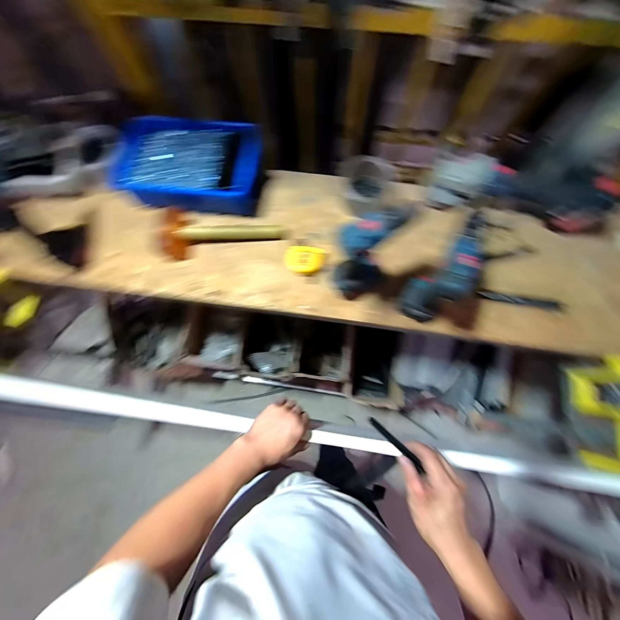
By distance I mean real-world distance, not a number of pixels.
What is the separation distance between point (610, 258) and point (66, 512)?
7.555ft

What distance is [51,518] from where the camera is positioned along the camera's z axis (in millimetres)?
1347

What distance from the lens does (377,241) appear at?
431 millimetres

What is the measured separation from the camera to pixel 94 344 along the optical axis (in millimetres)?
1187

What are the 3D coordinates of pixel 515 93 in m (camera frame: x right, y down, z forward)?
(0.868, -0.916, 1.156)

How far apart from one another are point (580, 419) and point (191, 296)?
0.968 meters

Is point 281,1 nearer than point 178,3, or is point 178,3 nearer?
point 281,1

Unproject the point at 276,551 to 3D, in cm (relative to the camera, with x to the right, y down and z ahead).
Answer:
(-3.3, 24.0, 27.2)

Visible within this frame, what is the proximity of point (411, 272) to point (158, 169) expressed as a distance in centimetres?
62.8

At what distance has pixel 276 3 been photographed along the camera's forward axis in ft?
1.676

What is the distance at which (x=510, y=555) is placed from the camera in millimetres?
1219

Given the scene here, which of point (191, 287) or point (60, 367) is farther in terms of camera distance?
point (60, 367)

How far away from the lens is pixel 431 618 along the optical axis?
0.255 metres

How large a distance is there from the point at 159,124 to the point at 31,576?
2.039 metres

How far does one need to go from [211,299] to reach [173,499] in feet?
1.265

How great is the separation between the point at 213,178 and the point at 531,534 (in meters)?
1.757

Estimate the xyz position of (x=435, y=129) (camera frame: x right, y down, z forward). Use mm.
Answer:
(630, -905, 1374)

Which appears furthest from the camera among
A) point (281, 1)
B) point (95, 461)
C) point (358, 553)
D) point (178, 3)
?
point (95, 461)

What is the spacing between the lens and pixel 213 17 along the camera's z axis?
0.570 m

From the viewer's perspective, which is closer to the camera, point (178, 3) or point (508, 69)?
point (178, 3)

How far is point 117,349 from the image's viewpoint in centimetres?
109.4

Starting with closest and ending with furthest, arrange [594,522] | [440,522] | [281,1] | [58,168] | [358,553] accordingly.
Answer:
1. [358,553]
2. [440,522]
3. [281,1]
4. [58,168]
5. [594,522]

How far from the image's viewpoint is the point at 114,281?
0.634 meters
